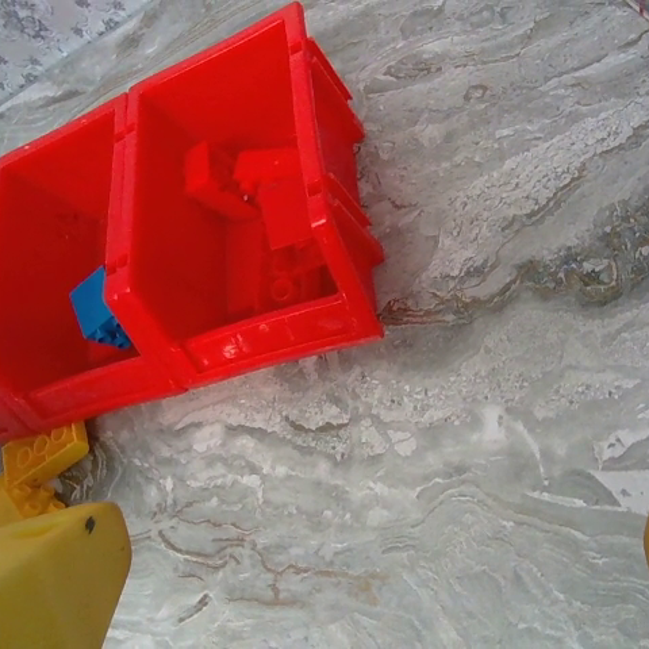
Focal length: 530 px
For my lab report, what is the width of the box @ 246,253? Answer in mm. 138
